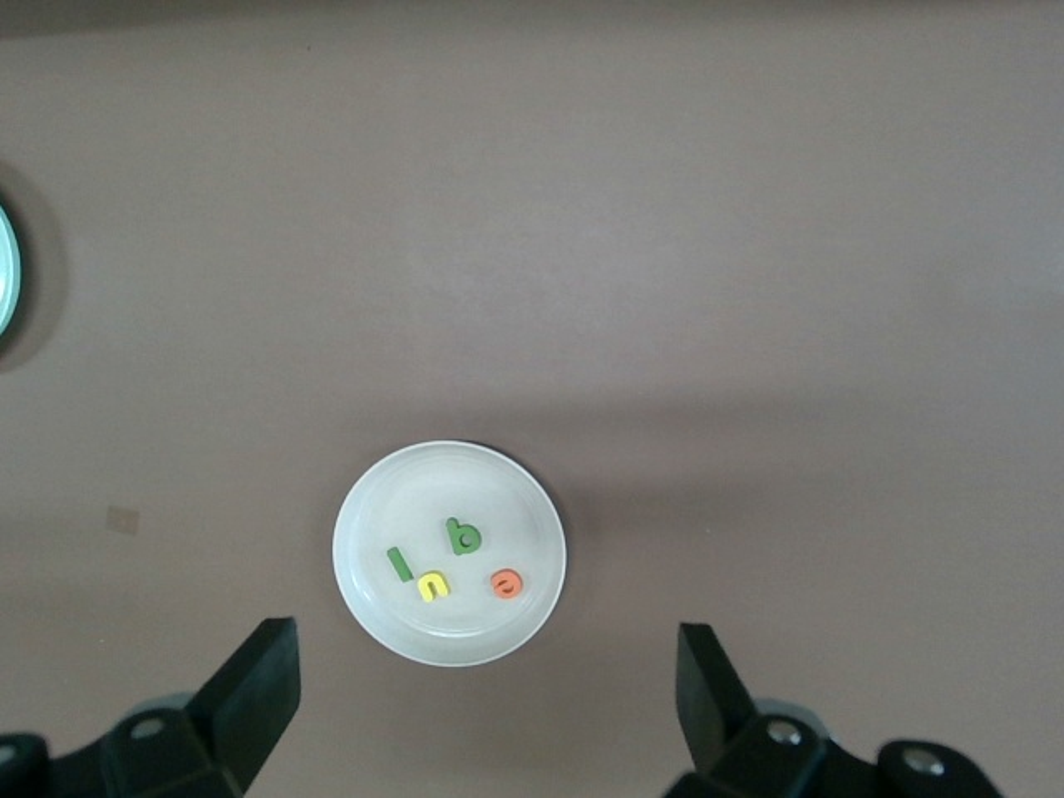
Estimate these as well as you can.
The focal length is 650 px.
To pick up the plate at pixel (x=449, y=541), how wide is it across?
19.9cm
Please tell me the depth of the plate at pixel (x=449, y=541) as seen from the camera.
56.2cm
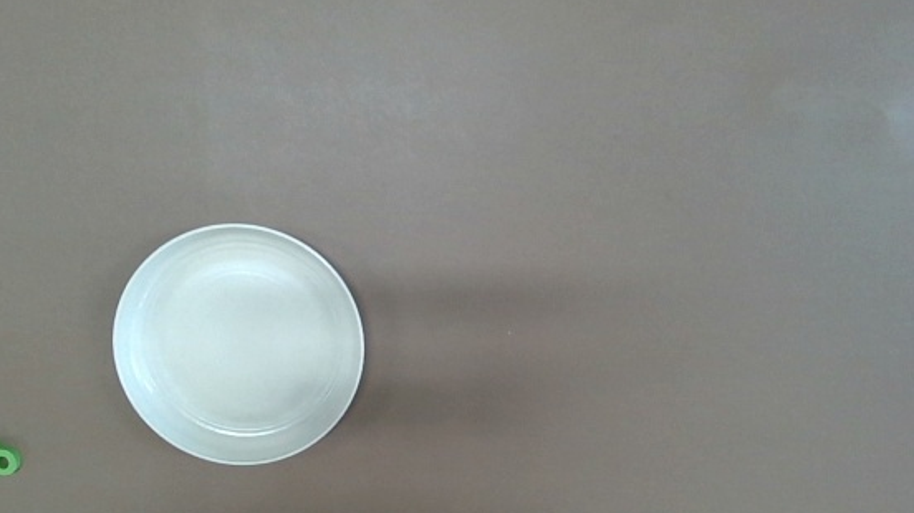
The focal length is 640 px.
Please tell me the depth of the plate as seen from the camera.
53.0cm
